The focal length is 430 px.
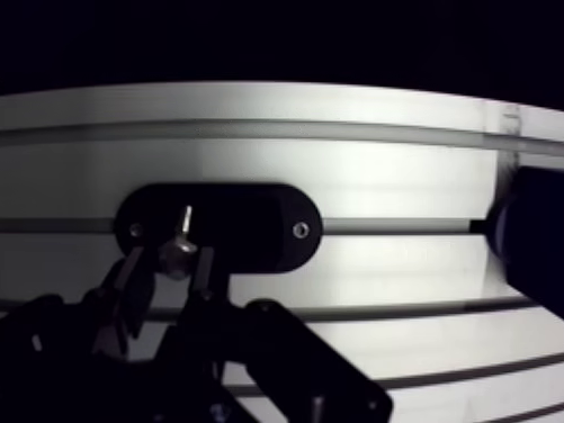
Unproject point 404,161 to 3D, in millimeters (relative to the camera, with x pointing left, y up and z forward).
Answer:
(-66, 27, 223)

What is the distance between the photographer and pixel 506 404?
0.862 feet

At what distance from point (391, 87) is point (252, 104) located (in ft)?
0.242

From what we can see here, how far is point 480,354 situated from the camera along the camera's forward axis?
0.251m

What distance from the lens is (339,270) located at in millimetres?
231

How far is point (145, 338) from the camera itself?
227mm

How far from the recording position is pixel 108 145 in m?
0.207

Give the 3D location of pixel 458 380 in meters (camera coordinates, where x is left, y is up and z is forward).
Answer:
(-0.120, -0.111, 0.255)

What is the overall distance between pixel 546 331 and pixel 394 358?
4.73 inches

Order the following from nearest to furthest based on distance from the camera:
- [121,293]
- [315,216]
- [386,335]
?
[121,293] < [315,216] < [386,335]

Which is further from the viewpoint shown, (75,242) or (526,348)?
(526,348)

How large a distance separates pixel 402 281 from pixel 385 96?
0.336 feet

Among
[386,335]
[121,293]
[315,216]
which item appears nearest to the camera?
[121,293]

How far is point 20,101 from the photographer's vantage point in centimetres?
19.8

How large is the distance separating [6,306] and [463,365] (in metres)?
0.292

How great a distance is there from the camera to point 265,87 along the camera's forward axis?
0.210m

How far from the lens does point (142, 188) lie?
20.8cm

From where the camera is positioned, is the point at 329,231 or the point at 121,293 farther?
the point at 329,231

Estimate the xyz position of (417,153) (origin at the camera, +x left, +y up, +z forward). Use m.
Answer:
(-0.073, 0.031, 0.223)

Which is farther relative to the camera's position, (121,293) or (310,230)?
(310,230)

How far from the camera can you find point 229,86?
208 mm

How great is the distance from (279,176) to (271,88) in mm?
45

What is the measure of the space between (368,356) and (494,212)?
4.42 inches
